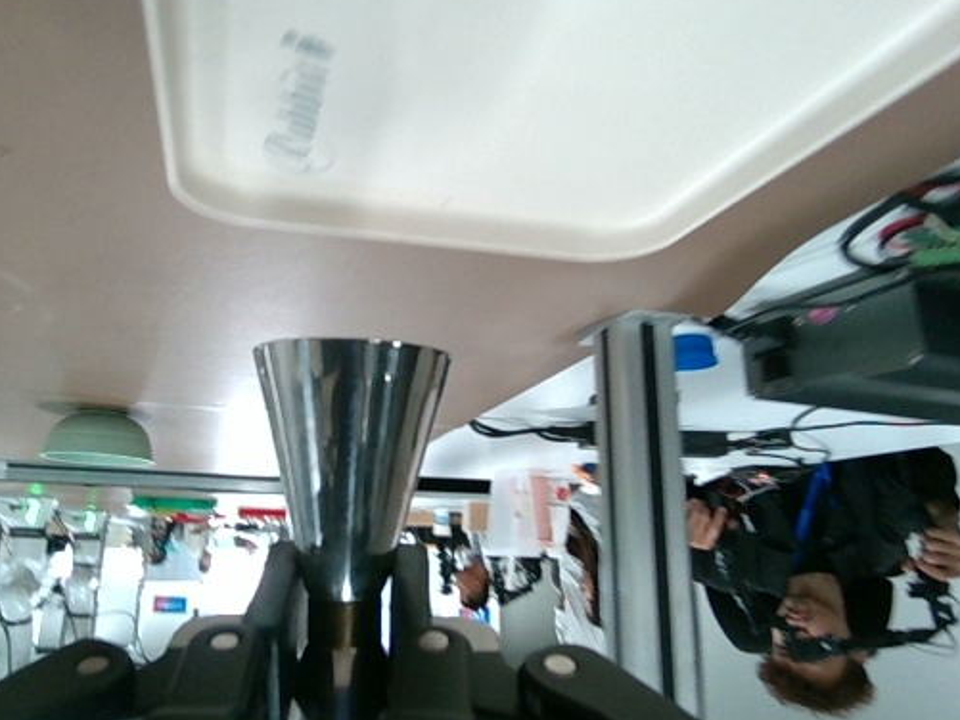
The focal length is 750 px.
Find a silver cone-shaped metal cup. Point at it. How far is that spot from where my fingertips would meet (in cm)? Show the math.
Where the fingertips would meet: at (346, 614), depth ≈ 16.4 cm
Silver cone-shaped metal cup: at (351, 401), depth ≈ 13.6 cm
Ahead = object depth - fingertip depth = 13.6 - 16.4 = -2.8 cm
Right of the fingertips ≈ 0.3 cm
Down from the fingertips ≈ -5.0 cm
Total distance = √(ahead² + right² + down²) = √((-2.8)² + 0.3² + (-5.0)²) = 5.7 cm
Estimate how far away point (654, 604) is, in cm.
40.6
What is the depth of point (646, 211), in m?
0.334
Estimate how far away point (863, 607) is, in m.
1.701
